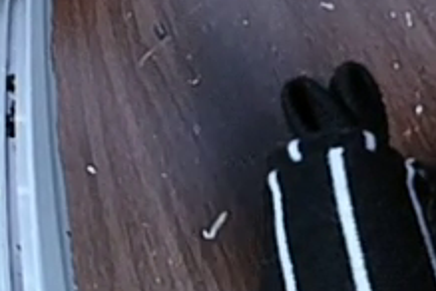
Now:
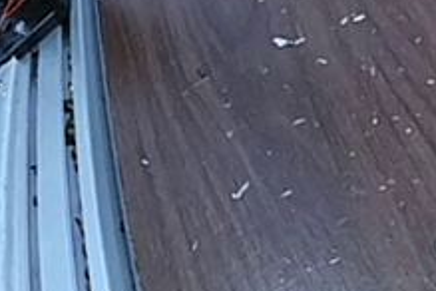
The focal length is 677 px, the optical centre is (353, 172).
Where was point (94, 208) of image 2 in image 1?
[34, 237]
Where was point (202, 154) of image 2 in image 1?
[161, 160]
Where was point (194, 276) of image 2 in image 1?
out of view
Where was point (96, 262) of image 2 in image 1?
out of view
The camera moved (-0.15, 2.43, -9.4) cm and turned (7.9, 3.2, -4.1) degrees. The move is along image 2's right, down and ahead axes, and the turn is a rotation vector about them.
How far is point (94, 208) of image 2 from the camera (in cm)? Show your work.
Same point in image 1: (34, 237)
Lens distortion: too large to triangulate
Depth by eye ≈ 28.5 cm
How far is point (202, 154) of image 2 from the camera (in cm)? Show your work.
Same point in image 1: (161, 160)
Lens distortion: too large to triangulate
Depth by eye ≈ 26.8 cm
